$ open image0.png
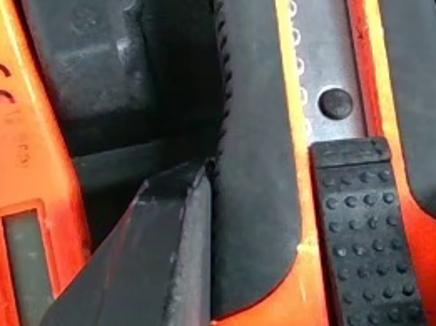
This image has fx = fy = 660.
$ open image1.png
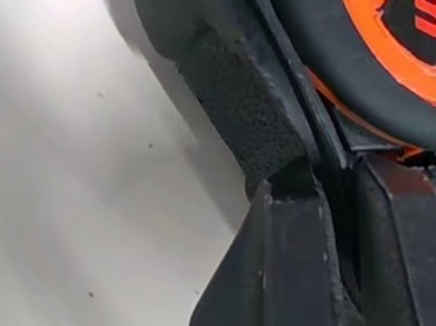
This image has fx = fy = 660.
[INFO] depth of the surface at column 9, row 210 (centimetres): 10.3
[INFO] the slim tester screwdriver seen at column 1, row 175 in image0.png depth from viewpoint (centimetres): 10.0
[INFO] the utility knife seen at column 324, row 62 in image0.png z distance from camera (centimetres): 10.5
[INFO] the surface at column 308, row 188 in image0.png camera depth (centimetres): 9.2
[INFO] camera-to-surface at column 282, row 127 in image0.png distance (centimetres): 9.6
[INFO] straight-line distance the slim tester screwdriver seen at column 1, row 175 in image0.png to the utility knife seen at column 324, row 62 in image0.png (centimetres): 5.2
